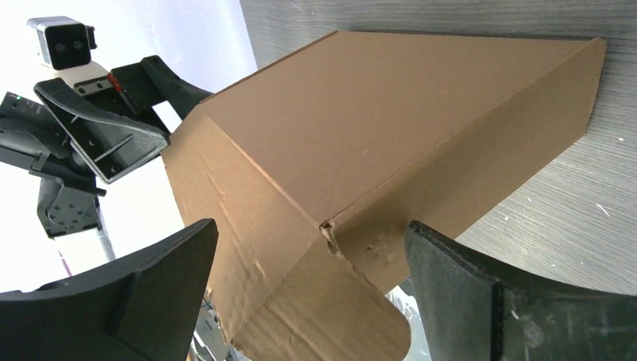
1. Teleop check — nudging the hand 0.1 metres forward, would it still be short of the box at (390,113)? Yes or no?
No.
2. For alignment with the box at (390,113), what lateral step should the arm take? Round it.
Right by 0.04 metres.
